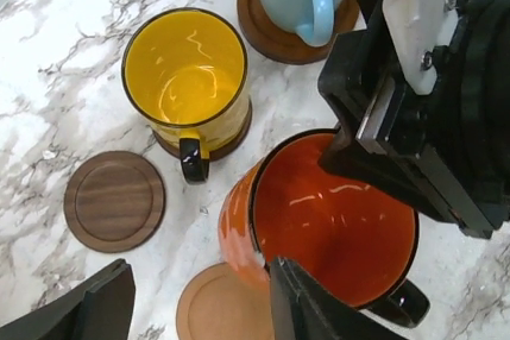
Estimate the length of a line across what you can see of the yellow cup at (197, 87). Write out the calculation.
True size ≈ 12.4 cm
Opposite edges: (150, 19), (238, 144)
Size in pixels = √((238 − 150)² + (144 − 19)²) = 153 px
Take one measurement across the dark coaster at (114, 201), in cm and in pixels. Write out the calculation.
True size ≈ 9.1 cm
Opposite edges: (63, 207), (166, 196)
Size in pixels = √((166 − 63)² + (207 − 196)²) = 104 px
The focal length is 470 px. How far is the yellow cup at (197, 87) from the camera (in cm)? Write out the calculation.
Distance from the camera = focal length × true size / size in pixels = 470 × 12.4 / 153 = 38.1 cm
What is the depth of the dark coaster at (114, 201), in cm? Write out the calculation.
Distance from the camera = focal length × true size / size in pixels = 470 × 9.1 / 104 = 41.1 cm
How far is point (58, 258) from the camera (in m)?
0.403
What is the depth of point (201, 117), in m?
0.403
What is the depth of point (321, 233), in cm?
29.2
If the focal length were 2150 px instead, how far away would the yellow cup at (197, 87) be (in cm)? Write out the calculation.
Distance from the camera = focal length × true size / size in pixels = 2150 × 12.4 / 153 = 174.2 cm
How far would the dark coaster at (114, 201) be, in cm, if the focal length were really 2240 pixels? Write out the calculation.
Distance from the camera = focal length × true size / size in pixels = 2240 × 9.1 / 104 = 196.0 cm
